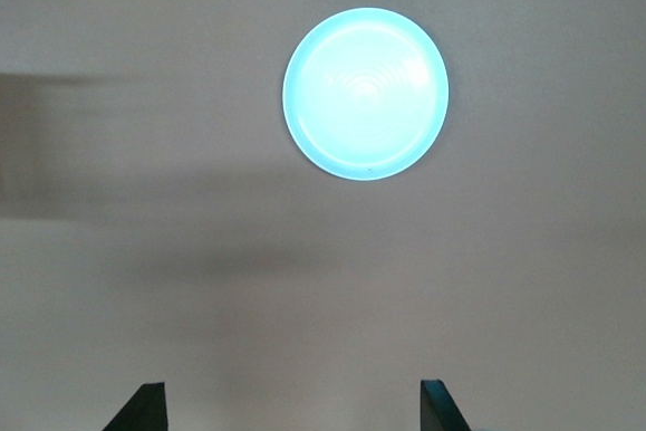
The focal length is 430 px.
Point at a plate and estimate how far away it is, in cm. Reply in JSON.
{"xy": [366, 93], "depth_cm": 49.3}
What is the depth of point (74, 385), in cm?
60.4
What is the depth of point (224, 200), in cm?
53.0
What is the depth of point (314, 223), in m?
0.537
